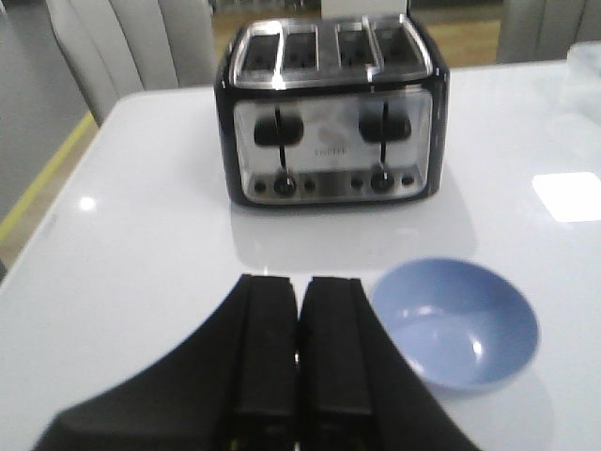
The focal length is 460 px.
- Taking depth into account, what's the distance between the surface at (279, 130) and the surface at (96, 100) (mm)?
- 1070 mm
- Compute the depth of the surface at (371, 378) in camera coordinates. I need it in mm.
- 78 mm
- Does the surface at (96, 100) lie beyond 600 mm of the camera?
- yes
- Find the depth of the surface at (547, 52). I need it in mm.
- 1554 mm
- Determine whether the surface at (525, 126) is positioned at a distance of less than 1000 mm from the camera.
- yes
